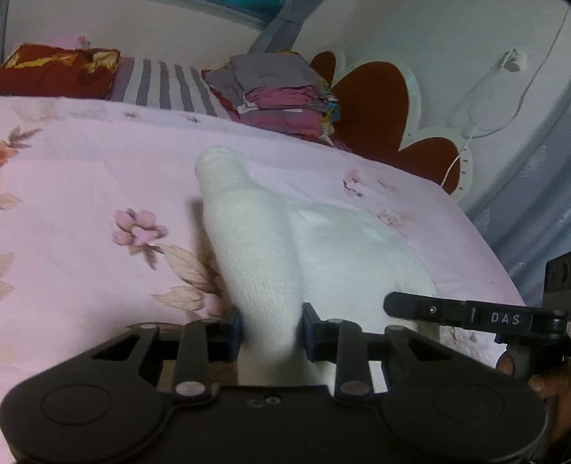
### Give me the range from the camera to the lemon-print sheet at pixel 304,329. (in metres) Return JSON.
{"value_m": null}

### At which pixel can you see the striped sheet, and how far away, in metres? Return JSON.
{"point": [160, 83], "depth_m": 1.110}

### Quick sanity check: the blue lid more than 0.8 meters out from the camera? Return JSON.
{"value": null}

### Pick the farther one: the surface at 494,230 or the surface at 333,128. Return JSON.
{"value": "surface at 333,128"}

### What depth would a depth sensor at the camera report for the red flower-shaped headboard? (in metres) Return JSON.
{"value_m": 1.318}

